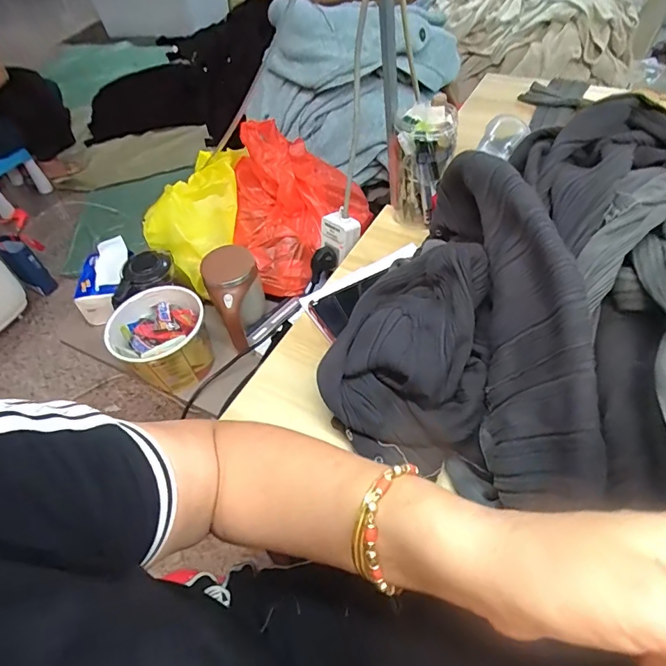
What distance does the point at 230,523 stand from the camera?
11.29 inches

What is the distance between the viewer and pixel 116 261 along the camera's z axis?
2.704 ft

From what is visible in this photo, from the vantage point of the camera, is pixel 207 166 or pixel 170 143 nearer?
pixel 207 166

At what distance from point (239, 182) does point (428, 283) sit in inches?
20.37

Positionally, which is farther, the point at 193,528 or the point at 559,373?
the point at 559,373

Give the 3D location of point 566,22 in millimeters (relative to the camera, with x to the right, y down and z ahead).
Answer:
(924, -1227, 1767)

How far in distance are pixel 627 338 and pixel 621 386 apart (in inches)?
1.72

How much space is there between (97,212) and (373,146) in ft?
4.56

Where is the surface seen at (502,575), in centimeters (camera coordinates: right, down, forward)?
(6.4, 9.1, 16.9)

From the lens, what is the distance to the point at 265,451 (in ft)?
0.97

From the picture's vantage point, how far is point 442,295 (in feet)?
1.39

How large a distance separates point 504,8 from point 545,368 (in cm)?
215.3

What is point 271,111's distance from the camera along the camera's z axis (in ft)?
3.14

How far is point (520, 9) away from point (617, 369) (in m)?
2.17

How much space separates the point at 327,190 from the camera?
80.1cm

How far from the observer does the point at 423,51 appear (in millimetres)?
864

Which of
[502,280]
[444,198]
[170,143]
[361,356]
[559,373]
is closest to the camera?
[559,373]

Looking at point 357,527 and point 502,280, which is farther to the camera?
point 502,280

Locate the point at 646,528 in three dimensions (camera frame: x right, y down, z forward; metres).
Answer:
(0.115, 0.072, 0.165)

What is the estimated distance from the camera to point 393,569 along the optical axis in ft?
0.73

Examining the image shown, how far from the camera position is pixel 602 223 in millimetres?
375

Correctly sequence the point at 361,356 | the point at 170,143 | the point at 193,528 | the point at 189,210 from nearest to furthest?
the point at 193,528
the point at 361,356
the point at 189,210
the point at 170,143

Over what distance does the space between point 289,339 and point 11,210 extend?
2.02 meters
